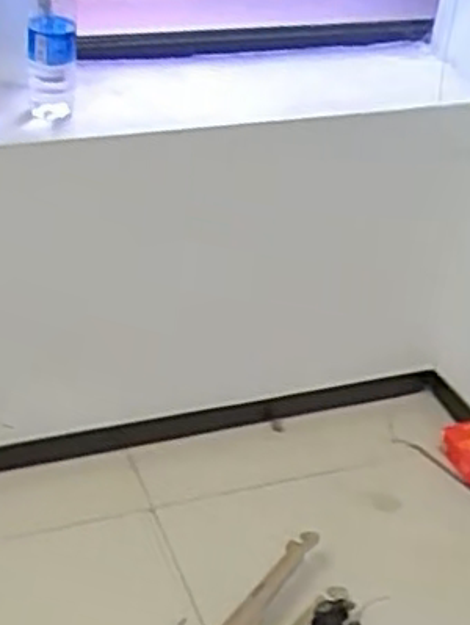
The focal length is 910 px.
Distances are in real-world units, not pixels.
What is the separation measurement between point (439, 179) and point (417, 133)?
0.435 feet

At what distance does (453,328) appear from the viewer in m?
1.691

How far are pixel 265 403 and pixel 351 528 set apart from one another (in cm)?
27.8

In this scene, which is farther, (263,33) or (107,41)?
(263,33)

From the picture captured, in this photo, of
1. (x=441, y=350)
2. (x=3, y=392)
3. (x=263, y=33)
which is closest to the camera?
(x=3, y=392)

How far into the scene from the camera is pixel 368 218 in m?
1.534

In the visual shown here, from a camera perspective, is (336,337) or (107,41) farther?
(336,337)

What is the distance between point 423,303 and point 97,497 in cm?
68.2

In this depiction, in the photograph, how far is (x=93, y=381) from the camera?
1.421 m

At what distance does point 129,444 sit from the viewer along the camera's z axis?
1507mm

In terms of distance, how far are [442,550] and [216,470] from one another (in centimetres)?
35.8

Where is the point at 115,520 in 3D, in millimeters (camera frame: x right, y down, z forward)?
(-182, 318, 1380)

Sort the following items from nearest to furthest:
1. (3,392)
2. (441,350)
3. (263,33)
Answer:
(3,392) < (263,33) < (441,350)

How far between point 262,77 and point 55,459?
689mm

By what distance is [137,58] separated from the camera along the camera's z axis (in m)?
1.397

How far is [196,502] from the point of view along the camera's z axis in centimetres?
140.7

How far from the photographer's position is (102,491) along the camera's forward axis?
1417 millimetres

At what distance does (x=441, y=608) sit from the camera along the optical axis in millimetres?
1285

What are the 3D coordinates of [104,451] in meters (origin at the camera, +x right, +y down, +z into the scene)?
(-0.214, 0.228, 1.480)

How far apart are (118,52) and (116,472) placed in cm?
65.7

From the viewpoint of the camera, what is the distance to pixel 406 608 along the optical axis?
50.41 inches

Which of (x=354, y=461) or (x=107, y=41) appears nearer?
(x=107, y=41)

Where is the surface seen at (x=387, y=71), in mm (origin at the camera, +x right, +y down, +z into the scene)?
(239, -381, 1476)
